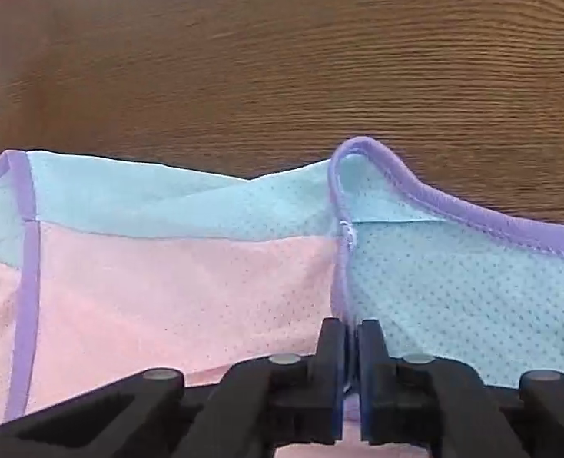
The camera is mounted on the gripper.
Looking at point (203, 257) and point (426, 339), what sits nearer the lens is point (426, 339).
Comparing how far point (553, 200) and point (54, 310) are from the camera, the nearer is point (553, 200).
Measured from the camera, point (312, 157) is 22.2 cm away.
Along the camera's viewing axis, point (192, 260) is 21.7 cm out.
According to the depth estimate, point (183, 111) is 27.7 cm from the camera.
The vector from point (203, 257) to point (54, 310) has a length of 8.1 cm.
